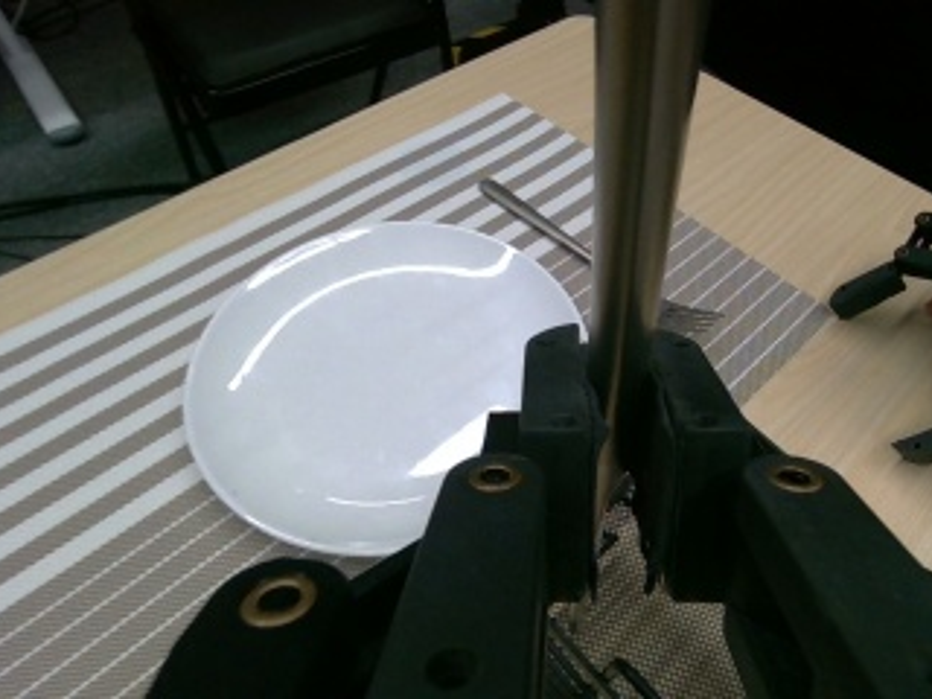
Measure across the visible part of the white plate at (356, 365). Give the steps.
Actual span: about 19.3 cm
Edges: (247, 517), (463, 231)
Apparent span = sqrt((463 - 247)^2 + (517 - 231)^2) = 358 px
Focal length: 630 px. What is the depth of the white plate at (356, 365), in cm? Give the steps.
Depth = focal length * actual span / apparent span = 630 * 19.3 / 358 = 34.0 cm
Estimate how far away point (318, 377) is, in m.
0.328
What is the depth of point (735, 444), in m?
0.078
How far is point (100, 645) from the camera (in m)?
0.253
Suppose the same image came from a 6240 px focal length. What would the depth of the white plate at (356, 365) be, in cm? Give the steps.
Depth = focal length * actual span / apparent span = 6240 * 19.3 / 358 = 336.4 cm
